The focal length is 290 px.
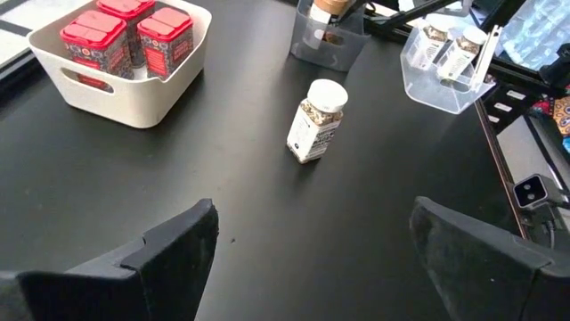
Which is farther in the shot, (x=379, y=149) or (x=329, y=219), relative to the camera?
(x=379, y=149)

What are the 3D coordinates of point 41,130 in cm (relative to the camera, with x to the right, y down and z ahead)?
(-28.5, -3.8, 33.0)

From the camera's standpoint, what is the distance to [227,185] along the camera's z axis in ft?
1.138

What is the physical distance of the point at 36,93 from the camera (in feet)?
1.180

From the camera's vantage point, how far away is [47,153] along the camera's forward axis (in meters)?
0.315

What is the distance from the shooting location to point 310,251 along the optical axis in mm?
322

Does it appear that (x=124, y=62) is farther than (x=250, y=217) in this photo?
Yes

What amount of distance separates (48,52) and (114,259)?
37.5cm

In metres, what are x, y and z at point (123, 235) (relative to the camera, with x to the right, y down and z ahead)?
(-0.163, 0.071, 0.284)

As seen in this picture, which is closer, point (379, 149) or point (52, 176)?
point (52, 176)

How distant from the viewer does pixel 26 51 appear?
38.5 cm

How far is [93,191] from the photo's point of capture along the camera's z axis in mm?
303

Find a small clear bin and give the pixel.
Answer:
(329, 40)

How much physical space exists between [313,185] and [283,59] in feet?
0.910

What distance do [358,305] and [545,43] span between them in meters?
3.145

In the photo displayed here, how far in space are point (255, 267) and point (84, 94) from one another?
10.97 inches

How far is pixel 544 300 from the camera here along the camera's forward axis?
0.056 meters

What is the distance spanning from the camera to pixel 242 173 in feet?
1.187
